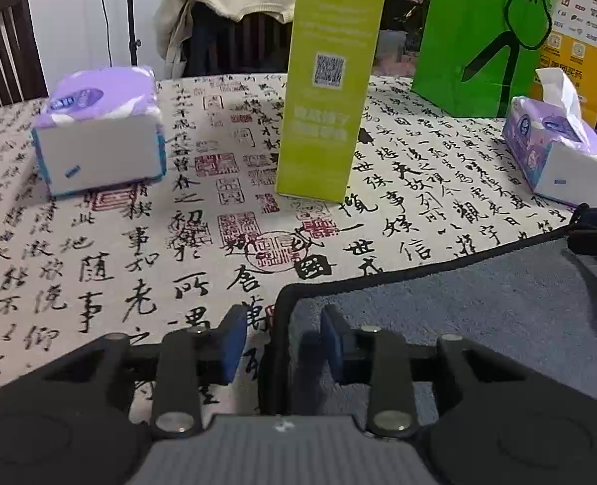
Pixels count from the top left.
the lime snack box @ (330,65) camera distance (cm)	20
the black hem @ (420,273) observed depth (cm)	21
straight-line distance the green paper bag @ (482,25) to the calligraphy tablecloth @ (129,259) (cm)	47
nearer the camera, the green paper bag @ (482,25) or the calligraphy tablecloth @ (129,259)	calligraphy tablecloth
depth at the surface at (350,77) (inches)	8
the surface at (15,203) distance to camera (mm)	236
